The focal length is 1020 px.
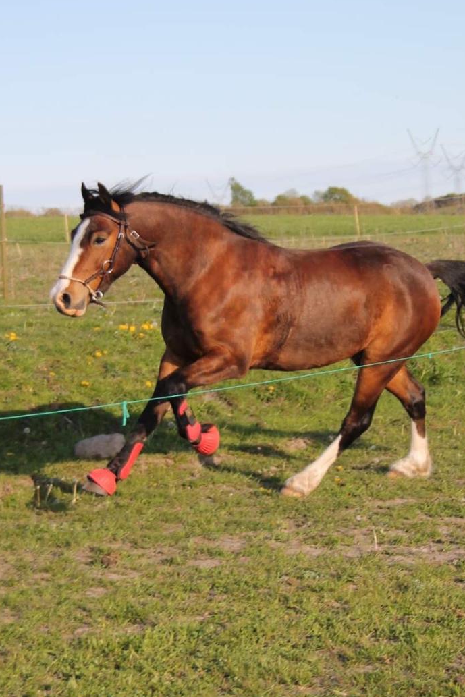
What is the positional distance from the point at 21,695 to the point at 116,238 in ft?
12.0

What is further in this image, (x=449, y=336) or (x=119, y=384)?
(x=449, y=336)

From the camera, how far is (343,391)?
1166 cm

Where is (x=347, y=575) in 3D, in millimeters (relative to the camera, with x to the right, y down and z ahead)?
(688, 1361, 6083)

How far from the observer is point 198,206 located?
315 inches

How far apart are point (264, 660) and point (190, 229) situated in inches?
151

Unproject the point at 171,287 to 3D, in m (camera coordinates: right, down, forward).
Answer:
(-0.46, -0.47, 7.79)

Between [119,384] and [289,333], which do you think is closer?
[289,333]

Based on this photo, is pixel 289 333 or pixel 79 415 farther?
pixel 79 415

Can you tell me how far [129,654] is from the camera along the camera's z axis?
16.2 feet

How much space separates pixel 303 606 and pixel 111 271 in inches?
117

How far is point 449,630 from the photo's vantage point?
5189mm

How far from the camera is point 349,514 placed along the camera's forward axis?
300 inches

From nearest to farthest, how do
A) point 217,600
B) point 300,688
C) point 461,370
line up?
1. point 300,688
2. point 217,600
3. point 461,370

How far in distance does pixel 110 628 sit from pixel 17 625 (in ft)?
1.63

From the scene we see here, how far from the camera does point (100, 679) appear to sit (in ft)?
15.5

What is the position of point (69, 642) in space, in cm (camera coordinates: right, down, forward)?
(-83, 149, 519)

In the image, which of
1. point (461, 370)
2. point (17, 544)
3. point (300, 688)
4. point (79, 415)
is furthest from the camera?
point (461, 370)

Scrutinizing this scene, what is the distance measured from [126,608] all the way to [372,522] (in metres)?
2.39

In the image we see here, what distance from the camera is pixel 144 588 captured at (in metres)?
5.98

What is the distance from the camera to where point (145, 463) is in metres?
8.97

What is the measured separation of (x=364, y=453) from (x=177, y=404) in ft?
9.18

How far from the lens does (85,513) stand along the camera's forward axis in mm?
7573
